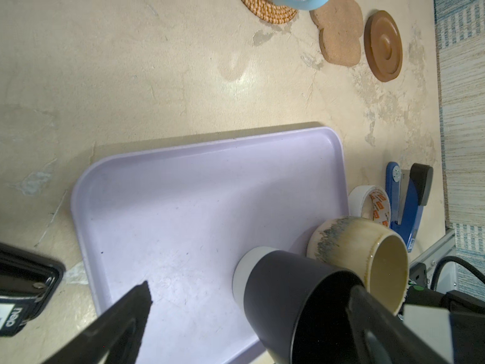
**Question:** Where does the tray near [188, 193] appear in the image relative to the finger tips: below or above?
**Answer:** In the image, the tray near [188, 193] is above the finger tips.

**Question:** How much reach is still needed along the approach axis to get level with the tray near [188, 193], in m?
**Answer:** 0.111 m or so.

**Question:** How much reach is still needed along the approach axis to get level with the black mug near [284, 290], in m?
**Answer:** 0.046 m or so.

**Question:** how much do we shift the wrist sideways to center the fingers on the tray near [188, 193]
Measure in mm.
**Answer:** 55 mm to the left.

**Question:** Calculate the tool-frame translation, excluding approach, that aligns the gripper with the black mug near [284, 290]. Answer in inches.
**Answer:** Shift 1.1 in to the right and 2.2 in down.

